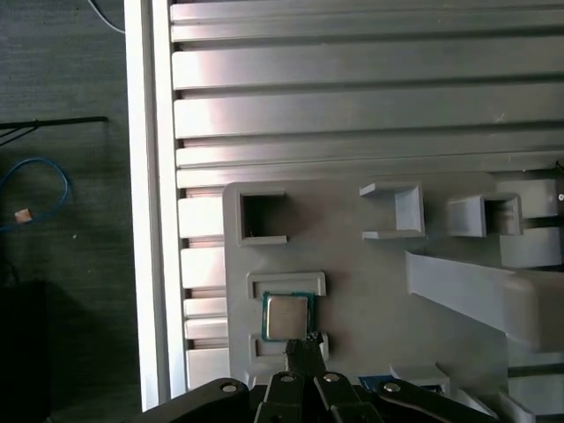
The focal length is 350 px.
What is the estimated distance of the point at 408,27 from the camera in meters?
0.286

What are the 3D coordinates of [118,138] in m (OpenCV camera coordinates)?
(-0.532, -0.254, 1.138)

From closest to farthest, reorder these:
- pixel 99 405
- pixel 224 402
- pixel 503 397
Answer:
pixel 224 402 → pixel 503 397 → pixel 99 405

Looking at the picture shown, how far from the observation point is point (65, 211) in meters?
1.128

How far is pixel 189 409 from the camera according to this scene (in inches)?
3.62

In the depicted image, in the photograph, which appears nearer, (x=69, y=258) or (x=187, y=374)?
(x=187, y=374)

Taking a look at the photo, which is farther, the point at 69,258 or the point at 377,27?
the point at 69,258

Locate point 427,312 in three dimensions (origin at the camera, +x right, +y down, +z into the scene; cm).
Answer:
(11.5, 7.5, 27.3)

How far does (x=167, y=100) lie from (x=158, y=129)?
25mm

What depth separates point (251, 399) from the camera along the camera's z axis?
10.8cm

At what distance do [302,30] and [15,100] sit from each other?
126.8 centimetres

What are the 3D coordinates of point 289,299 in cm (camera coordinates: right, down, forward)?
(0.6, 6.1, 25.7)

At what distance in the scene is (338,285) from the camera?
27.2 cm

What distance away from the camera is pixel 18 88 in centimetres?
114.9

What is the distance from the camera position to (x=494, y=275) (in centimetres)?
16.5

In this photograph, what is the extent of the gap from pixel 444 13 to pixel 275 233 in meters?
0.231

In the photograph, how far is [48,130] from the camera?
114.2 cm

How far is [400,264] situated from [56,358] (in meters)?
1.231

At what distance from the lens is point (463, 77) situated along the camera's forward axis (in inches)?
11.27

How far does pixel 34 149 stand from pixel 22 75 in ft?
0.835

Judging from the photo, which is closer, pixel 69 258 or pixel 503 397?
pixel 503 397

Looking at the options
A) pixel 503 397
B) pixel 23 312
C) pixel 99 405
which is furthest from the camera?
pixel 99 405

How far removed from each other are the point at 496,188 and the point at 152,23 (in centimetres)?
31.2
